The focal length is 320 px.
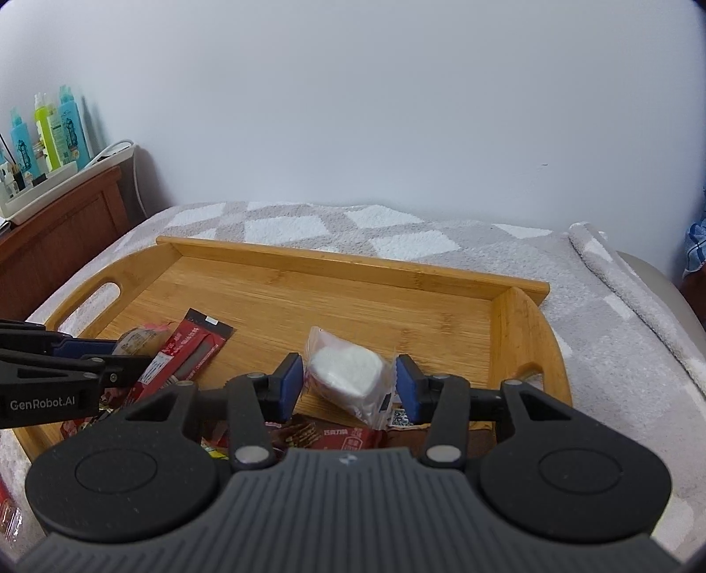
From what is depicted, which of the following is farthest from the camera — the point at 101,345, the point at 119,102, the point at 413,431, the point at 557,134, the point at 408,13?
the point at 119,102

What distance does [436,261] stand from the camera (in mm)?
300

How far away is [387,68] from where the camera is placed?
1.115ft

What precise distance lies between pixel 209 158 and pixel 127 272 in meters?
0.308

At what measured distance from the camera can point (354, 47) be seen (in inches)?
13.14

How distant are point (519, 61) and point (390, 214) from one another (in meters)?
0.258

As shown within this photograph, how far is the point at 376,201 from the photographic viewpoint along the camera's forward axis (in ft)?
1.490

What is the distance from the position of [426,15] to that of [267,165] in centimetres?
31.6

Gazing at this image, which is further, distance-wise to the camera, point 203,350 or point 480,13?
point 480,13

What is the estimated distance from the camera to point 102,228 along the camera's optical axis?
46.6cm

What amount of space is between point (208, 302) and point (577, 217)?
0.444 metres

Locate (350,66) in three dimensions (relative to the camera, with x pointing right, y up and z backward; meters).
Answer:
(0.001, 0.269, -0.351)

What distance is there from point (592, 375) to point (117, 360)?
0.295 meters

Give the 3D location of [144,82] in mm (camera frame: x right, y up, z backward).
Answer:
(-374, 365, -436)

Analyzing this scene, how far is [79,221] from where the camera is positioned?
1.370 feet

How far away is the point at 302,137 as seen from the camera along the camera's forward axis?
43.1 cm

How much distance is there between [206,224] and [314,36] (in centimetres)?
29.2

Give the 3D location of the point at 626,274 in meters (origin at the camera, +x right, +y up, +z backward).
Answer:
(0.278, 0.007, -0.245)

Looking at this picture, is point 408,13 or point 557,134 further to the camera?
point 557,134

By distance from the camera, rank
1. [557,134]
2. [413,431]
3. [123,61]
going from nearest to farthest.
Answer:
[413,431]
[557,134]
[123,61]

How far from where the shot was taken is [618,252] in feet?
1.078

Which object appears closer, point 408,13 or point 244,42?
point 408,13

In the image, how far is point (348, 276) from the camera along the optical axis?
0.254m
